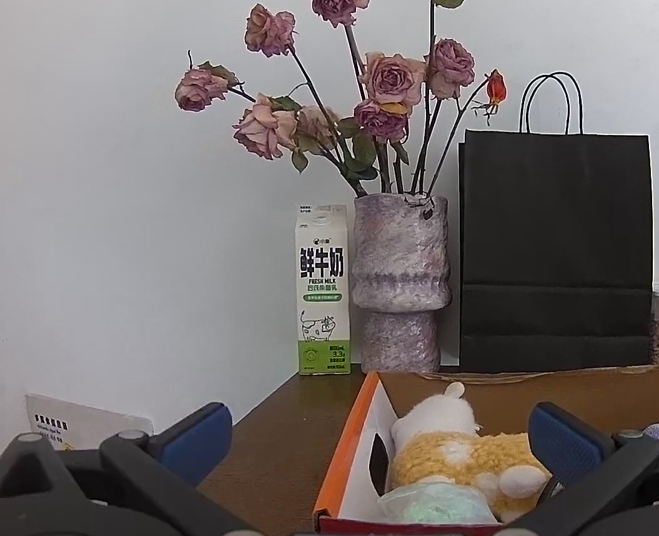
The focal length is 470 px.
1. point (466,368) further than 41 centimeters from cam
Yes.
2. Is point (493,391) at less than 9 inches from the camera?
No.
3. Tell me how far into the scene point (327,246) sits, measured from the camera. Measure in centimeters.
Around 62.1 centimeters.
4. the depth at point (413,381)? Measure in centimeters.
Around 37.9 centimeters.
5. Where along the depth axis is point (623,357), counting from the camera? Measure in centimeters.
Around 49.8 centimeters.
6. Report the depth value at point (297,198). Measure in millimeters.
Around 725 millimeters.
